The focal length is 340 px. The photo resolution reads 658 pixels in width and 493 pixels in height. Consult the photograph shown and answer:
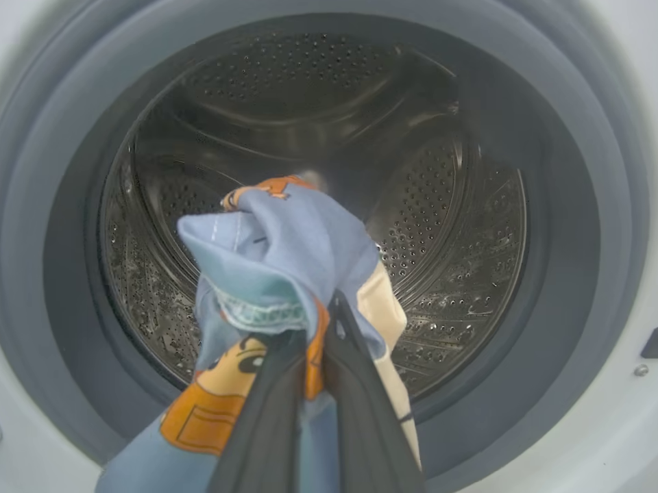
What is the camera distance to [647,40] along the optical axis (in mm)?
127

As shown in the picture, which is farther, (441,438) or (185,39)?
(441,438)

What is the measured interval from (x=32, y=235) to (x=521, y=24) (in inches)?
8.05

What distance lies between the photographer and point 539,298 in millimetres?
214

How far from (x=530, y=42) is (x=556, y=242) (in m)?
0.116

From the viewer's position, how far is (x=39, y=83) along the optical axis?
0.104m

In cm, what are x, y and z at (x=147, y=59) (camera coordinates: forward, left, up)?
(11.1, 6.2, 6.4)

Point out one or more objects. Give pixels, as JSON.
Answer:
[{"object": "steel drum", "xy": [450, 206]}, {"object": "grey-blue gasket", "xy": [581, 225]}, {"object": "clothes", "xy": [272, 253]}]

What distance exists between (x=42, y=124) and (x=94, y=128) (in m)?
0.017

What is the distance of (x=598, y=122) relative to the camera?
137 millimetres

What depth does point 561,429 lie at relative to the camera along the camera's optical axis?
0.220 m

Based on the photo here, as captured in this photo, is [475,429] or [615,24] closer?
[615,24]

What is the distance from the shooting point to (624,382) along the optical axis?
0.679ft

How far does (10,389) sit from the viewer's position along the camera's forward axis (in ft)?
0.513

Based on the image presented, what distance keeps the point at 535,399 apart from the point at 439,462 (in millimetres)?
77

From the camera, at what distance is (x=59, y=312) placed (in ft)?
0.523

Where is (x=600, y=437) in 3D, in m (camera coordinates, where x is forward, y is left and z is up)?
(0.224, -0.183, -0.129)

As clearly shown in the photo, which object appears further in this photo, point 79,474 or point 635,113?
point 79,474
